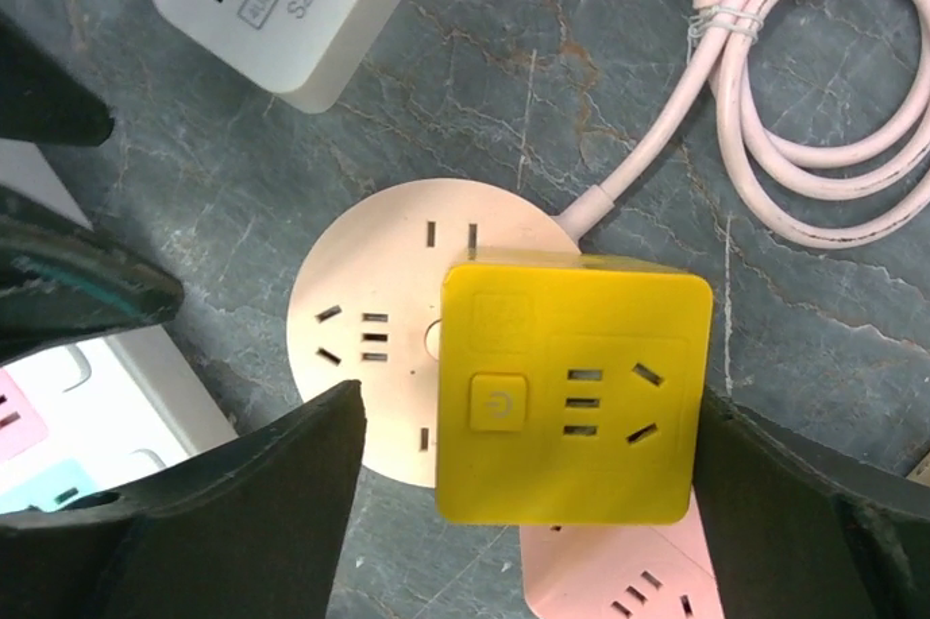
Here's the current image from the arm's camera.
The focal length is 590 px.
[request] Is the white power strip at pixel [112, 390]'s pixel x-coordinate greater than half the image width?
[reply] no
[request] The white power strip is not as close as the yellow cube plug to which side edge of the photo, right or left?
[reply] right
